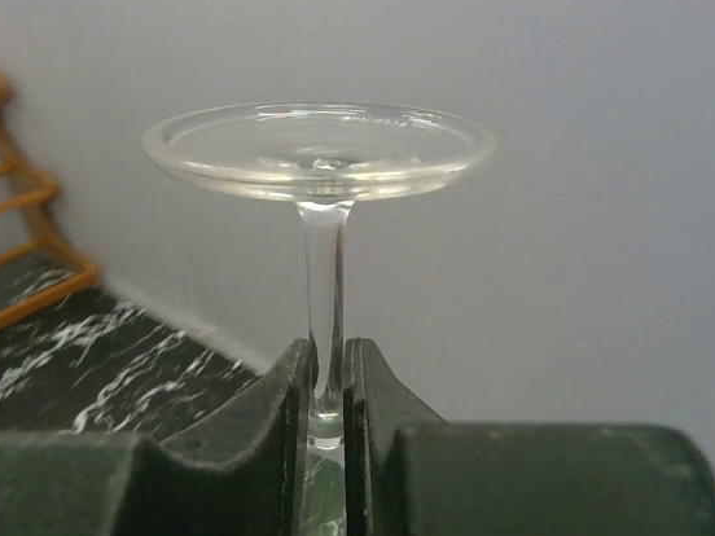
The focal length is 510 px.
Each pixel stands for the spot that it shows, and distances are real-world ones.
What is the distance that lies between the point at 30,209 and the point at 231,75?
515 mm

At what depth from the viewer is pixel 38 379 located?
63.4cm

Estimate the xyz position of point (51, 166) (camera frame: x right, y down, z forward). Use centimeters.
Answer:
(-44.8, -14.8, 74.7)

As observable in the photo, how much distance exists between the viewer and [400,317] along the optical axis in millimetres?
508

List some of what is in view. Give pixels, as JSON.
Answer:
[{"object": "stem", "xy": [323, 299]}]

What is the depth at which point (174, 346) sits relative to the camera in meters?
0.688

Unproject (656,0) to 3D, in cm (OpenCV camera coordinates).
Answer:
(16.7, -15.0, 28.8)

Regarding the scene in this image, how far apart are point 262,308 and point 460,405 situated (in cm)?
26.3

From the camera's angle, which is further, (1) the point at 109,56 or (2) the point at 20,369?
(2) the point at 20,369

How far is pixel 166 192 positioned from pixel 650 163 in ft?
1.698

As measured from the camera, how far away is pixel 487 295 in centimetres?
44.3

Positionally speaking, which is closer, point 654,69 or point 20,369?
point 654,69

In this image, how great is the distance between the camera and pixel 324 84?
1.426 ft

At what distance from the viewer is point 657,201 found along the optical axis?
336mm

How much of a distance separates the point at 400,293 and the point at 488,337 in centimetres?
9.3

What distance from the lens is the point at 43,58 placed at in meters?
0.634

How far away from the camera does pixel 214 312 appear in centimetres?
68.9

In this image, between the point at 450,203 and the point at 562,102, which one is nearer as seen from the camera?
the point at 562,102
